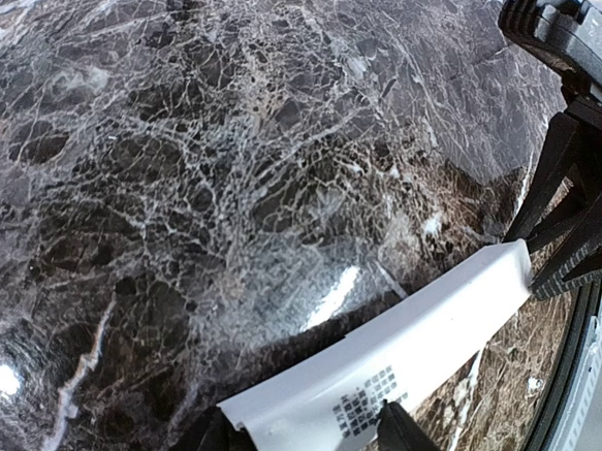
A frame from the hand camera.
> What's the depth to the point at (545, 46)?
8.2cm.
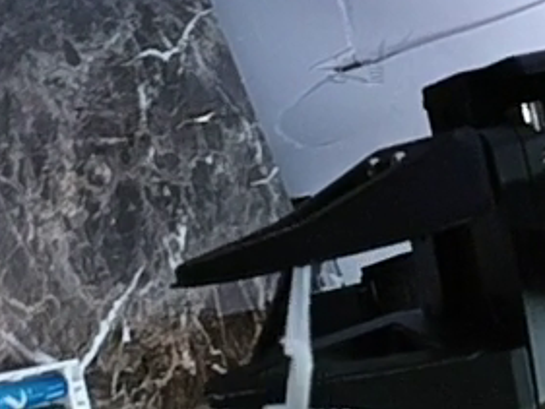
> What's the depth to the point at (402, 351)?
17.1cm.
